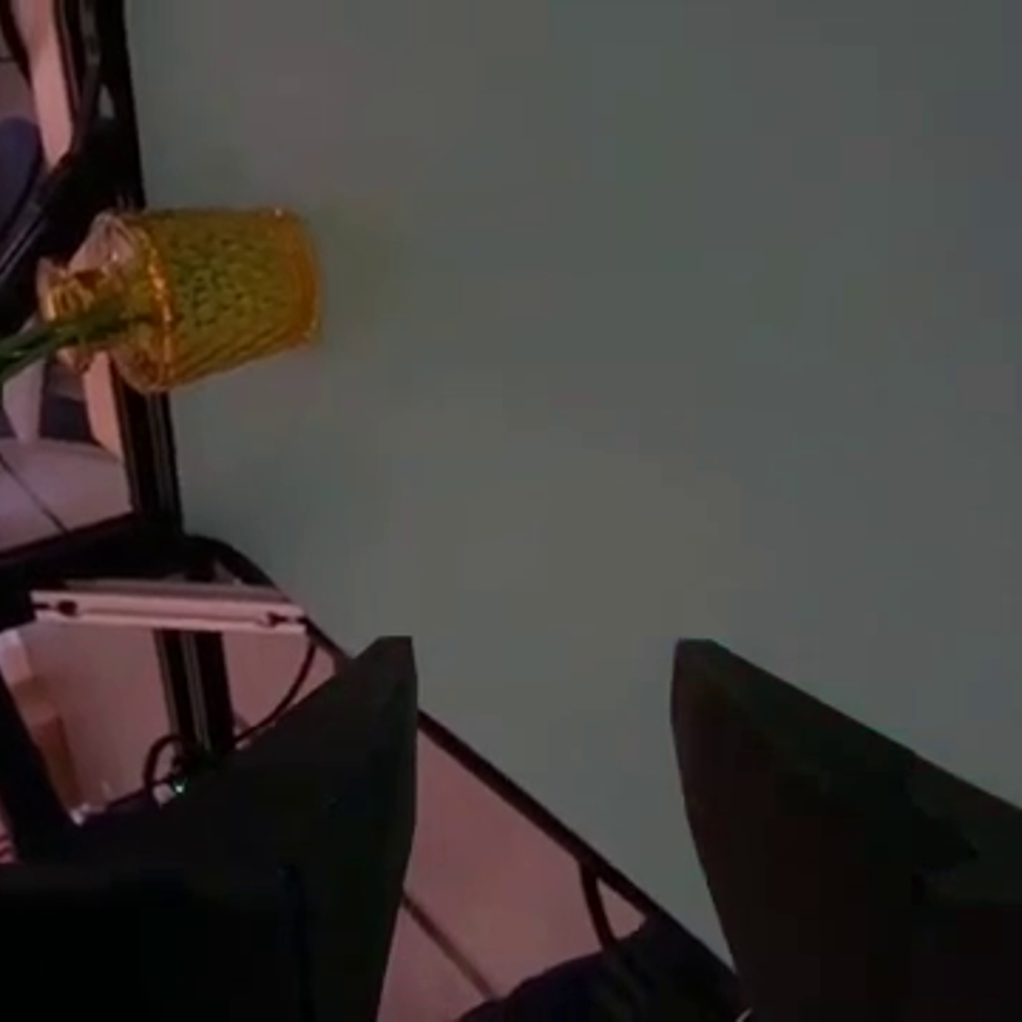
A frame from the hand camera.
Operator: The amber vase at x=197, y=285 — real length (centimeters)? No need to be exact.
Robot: about 11 centimeters
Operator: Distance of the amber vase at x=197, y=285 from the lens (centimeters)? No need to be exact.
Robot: about 35 centimeters
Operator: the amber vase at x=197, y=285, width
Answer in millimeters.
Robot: about 68 millimeters
